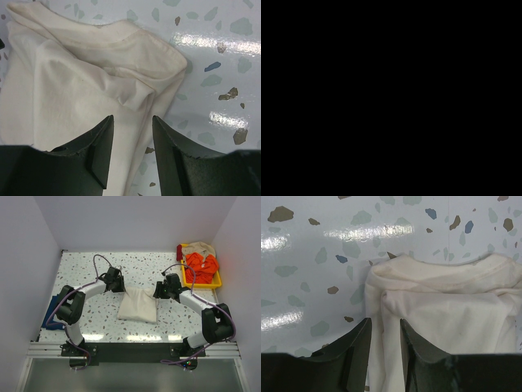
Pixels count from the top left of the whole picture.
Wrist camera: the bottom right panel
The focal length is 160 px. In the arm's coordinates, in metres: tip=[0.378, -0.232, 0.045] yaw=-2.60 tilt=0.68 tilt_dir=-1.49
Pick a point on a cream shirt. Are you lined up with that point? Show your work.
Cream shirt: at (444, 310)
Spot straight below the gripper: (380, 315)
Offset right in the picture ~ 0.061 m
Offset up in the picture ~ 0.006 m
Picture right, in the arm's axes = (cos(yaw), sin(yaw)) = (cos(-2.60), sin(-2.60)) = (-0.857, -0.516)
Picture up, in the arm's axes = (-sin(yaw), cos(yaw)) = (0.516, -0.857)
Move = offset right * picture right + offset up * picture up = 0.061 * (-0.857, -0.516) + 0.006 * (0.516, -0.857) = (-0.049, -0.037) m
Target = tip + move = (0.378, -0.232) + (-0.049, -0.037) = (0.329, -0.269) m
Distance to move = sqrt((-0.049)**2 + (-0.037)**2) = 0.061 m
Lined up (within 0.02 m)? 0.061 >= 0.02, so no
